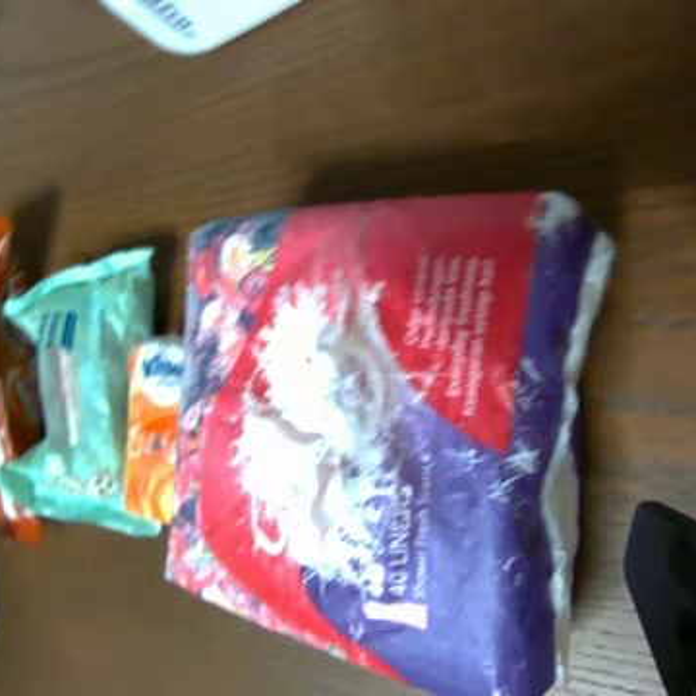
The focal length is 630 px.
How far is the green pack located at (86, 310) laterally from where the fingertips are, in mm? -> left 91 mm
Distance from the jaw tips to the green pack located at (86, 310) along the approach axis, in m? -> around 0.181 m
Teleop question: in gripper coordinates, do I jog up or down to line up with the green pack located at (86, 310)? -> down
